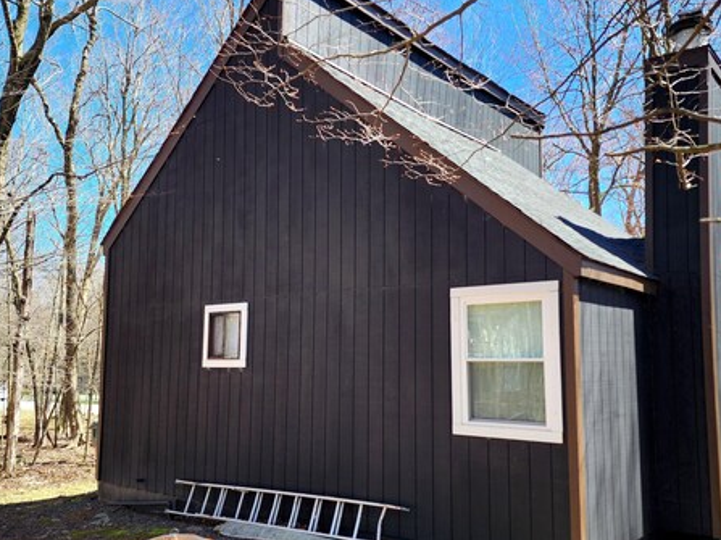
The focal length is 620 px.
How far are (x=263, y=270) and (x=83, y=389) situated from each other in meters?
24.5

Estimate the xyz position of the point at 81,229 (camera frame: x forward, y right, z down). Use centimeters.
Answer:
(1712, -757, -108)

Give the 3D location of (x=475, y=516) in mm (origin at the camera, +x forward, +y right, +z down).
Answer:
(5084, 968, 2085)

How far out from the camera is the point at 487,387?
530cm

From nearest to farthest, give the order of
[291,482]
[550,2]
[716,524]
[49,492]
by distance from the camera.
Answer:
[716,524]
[291,482]
[49,492]
[550,2]

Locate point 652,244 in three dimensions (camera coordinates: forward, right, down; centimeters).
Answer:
(636, 305, -27)

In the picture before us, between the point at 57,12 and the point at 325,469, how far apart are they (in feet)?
31.7

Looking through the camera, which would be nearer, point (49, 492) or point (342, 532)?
point (342, 532)

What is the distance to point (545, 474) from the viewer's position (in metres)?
4.76

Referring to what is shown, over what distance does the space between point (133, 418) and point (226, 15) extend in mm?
10161

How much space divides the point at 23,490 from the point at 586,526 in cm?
829

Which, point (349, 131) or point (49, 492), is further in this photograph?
point (49, 492)

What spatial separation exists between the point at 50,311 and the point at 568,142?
50.6 feet

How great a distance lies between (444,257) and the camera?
18.5 ft

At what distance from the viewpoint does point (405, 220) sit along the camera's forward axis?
5989 millimetres

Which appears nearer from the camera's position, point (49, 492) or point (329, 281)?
point (329, 281)

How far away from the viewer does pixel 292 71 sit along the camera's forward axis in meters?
7.28

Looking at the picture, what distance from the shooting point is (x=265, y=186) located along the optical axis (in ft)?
23.9

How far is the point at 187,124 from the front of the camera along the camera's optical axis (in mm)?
8261

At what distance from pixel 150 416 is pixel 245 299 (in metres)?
2.18

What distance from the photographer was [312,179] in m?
6.87

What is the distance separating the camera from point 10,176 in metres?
11.4

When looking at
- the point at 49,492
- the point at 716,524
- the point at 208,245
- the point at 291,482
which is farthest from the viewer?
the point at 49,492
